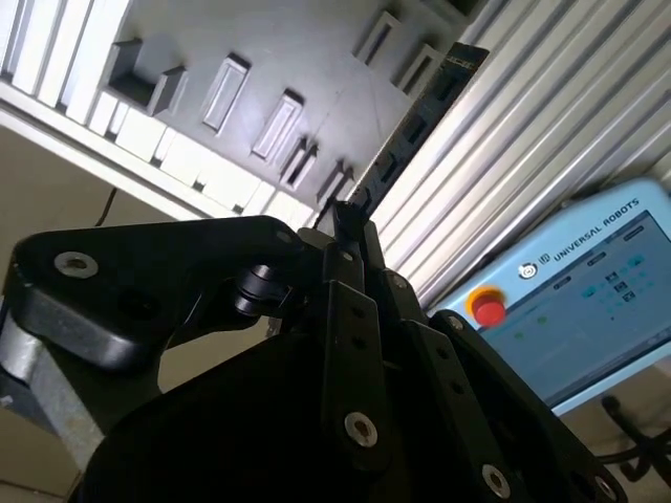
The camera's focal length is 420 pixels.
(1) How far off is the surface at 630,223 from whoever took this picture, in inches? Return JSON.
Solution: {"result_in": 14.0}
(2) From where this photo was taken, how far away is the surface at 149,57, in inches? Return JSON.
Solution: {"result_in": 12.0}
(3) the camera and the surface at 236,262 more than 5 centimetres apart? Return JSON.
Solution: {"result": true}
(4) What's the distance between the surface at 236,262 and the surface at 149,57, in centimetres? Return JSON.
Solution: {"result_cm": 27.9}
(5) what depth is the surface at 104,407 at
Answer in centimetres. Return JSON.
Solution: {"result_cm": 6.2}
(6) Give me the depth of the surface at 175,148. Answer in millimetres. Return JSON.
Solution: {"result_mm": 346}
